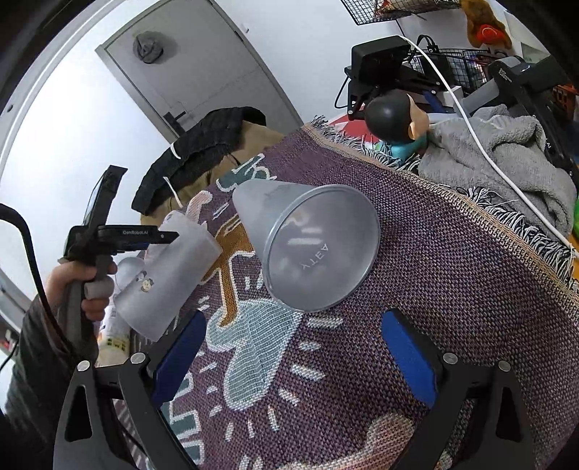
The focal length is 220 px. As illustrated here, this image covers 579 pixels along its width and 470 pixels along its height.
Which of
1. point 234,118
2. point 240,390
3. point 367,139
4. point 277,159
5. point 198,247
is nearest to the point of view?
point 240,390

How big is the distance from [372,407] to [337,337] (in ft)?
0.183

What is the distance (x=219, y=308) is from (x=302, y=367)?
0.404 feet

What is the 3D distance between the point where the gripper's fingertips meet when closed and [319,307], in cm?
3.1

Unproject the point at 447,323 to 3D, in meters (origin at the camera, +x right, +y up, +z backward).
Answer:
(0.092, -0.044, -0.105)

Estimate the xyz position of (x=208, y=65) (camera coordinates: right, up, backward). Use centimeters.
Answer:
(-57.8, 125.4, -105.6)

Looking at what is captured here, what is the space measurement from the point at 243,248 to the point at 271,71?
5.164 feet

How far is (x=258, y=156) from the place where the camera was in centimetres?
39.8

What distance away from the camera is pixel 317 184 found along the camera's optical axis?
0.922ft

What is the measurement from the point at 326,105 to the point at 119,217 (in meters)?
1.706

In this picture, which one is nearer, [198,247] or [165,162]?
[198,247]

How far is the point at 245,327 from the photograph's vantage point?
191mm

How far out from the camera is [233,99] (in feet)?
4.177

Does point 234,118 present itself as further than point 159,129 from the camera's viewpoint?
No

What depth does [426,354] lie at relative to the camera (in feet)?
0.221

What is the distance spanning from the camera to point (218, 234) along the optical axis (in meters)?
0.335

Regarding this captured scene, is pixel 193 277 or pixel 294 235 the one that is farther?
pixel 193 277

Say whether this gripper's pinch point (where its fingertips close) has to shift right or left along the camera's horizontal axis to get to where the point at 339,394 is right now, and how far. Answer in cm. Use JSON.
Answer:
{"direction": "right", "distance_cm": 2.7}

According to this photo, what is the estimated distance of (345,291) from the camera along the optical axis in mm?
157

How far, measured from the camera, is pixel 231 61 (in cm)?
109.3

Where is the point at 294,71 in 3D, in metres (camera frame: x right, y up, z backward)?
(0.007, 1.027, -0.991)

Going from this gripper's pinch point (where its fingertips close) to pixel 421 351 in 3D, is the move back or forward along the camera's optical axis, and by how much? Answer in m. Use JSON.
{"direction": "back", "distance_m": 0.059}

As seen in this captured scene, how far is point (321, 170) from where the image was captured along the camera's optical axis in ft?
0.973

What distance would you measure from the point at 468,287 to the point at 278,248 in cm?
12.2

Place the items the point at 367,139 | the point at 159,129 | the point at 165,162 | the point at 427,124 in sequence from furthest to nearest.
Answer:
the point at 159,129
the point at 165,162
the point at 367,139
the point at 427,124

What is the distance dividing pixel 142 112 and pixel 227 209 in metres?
1.450

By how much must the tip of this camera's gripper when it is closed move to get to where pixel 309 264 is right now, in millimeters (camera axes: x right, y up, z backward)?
(9, 27, -8)
